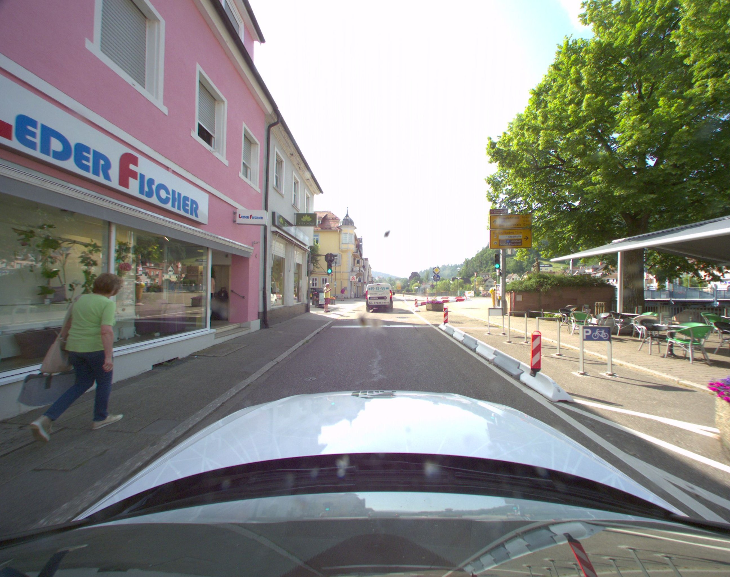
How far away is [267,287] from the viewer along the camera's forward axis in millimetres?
10318

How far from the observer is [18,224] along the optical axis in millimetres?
3961

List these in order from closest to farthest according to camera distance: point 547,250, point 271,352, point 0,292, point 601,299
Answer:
point 0,292 < point 271,352 < point 601,299 < point 547,250

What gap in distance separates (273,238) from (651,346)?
12.6 metres

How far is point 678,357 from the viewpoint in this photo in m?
6.24

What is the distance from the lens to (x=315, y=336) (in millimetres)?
8824

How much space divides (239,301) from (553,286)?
15300 mm

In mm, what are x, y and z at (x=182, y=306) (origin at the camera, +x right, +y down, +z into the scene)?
(-4411, 460, 6439)

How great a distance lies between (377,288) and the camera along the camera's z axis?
17.5 meters

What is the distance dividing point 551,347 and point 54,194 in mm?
9733

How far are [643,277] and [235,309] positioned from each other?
16.5m

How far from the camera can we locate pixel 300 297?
15422mm

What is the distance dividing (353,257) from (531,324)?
122ft

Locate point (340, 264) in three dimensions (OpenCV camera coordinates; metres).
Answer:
(-4.53, -3.32, 41.82)

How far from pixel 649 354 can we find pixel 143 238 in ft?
39.3

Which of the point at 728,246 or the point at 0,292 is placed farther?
the point at 728,246

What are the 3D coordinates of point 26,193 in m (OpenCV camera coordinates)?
(-3.93, -1.05, 3.12)

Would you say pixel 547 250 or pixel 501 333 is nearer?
pixel 501 333

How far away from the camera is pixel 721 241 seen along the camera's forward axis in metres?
8.06

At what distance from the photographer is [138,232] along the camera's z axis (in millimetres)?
4922

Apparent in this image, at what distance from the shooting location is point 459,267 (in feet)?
137

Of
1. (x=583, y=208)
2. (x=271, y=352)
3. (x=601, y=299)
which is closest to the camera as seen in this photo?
(x=271, y=352)

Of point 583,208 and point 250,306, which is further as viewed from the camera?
point 583,208
